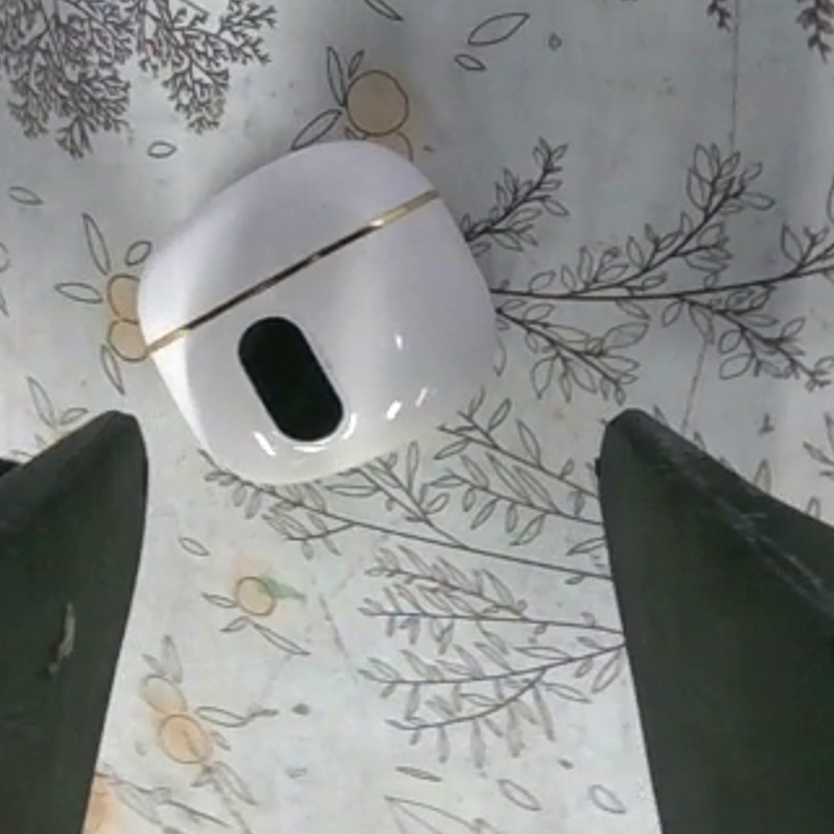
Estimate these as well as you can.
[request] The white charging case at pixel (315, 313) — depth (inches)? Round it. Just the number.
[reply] 6
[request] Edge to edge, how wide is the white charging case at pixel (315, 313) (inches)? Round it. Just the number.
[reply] 2
